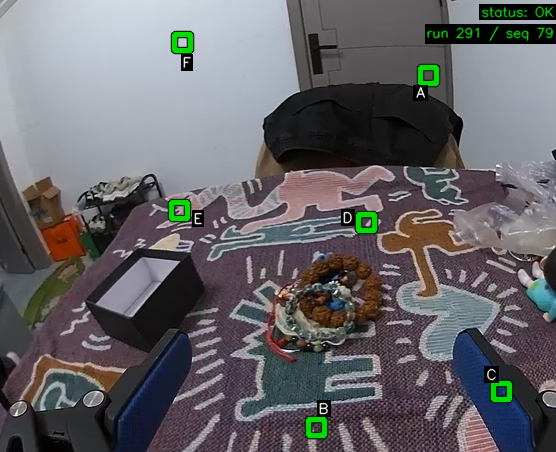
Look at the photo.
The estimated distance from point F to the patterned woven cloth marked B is 1.910 metres.
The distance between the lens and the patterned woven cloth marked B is 0.207 metres.
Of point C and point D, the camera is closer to point C.
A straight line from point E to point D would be 0.374 metres long.
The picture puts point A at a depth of 1.484 metres.
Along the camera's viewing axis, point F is 1.544 metres out.
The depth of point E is 0.622 metres.
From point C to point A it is 1.853 metres.
